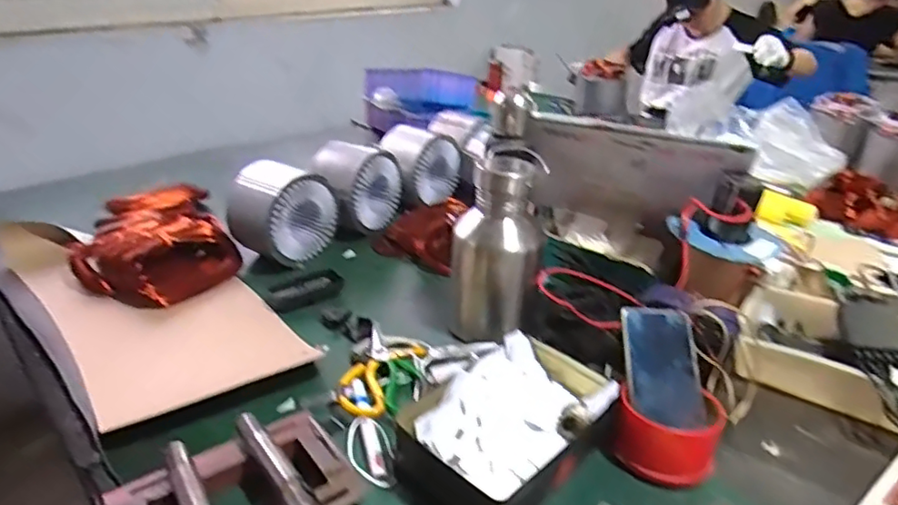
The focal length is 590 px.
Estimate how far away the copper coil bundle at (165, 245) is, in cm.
100.2
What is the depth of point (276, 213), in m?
0.942
